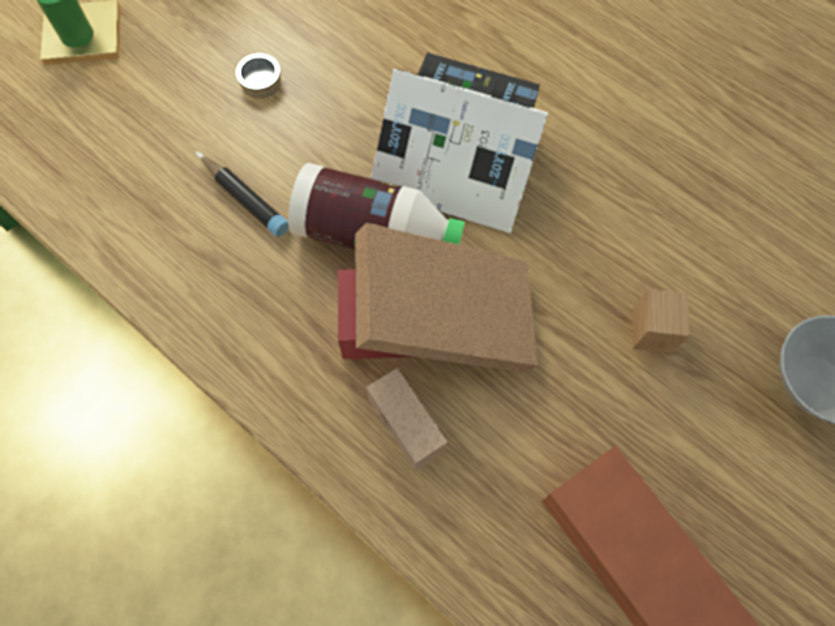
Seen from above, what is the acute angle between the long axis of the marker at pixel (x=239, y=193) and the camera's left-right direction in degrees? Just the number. 43
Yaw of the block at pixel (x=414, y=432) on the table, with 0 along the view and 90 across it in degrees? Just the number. 35
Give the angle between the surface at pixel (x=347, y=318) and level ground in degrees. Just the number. 0
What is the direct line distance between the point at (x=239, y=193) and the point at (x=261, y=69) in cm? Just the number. 15.3
